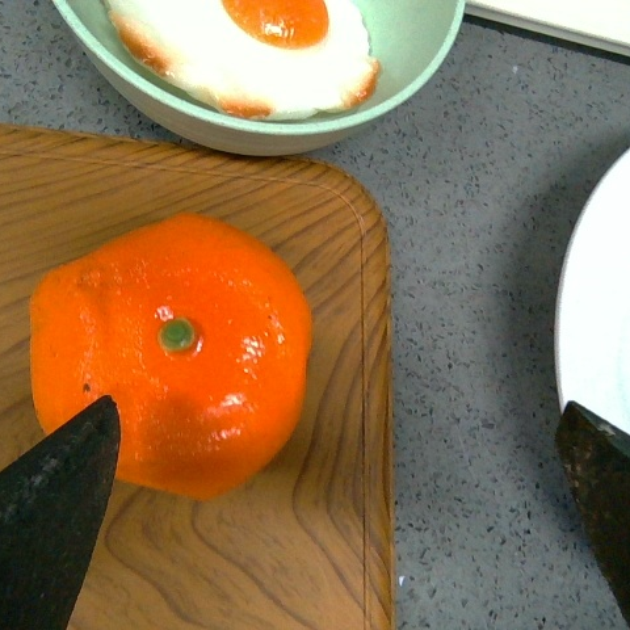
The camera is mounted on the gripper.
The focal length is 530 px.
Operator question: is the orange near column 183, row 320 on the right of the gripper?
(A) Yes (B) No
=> B
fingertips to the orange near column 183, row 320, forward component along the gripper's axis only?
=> 2.2cm
